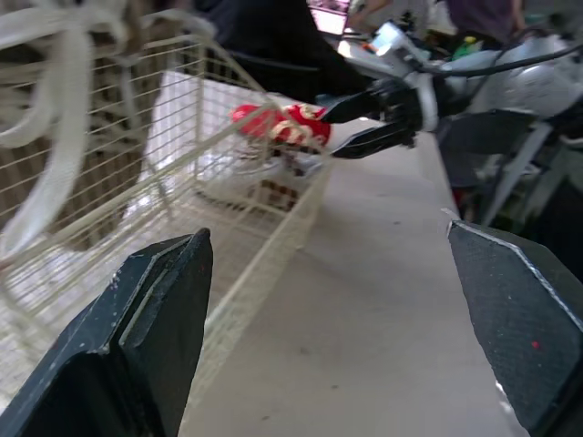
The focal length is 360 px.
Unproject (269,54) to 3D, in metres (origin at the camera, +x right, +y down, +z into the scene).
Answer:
(-0.060, -0.397, 0.867)

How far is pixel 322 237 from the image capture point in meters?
0.411

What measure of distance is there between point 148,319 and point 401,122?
355mm

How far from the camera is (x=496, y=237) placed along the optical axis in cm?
8.0

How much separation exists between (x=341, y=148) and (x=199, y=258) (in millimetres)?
304

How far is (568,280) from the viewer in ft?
0.213

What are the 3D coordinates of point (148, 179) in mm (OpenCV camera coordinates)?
(-99, -26, 243)

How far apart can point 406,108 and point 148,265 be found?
34.7 centimetres

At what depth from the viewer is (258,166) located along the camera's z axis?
1.283 ft

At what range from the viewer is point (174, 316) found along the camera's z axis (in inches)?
2.76

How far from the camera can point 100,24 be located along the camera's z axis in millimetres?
191

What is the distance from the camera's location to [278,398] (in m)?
0.250

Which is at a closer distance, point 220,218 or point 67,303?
point 67,303

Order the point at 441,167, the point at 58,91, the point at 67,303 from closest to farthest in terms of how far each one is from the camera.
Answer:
1. the point at 58,91
2. the point at 67,303
3. the point at 441,167

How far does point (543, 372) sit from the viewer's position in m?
0.064

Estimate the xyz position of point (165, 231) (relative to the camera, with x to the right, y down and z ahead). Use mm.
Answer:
(-129, 14, 360)

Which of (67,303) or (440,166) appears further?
(440,166)

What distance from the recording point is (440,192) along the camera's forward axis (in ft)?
1.851

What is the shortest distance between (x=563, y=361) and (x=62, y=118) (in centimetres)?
20.6

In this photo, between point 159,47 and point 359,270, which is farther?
point 359,270

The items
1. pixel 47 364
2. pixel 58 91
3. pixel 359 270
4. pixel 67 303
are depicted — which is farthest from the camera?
pixel 359 270

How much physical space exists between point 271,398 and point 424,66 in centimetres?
32.9

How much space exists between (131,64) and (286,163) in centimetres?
20.4
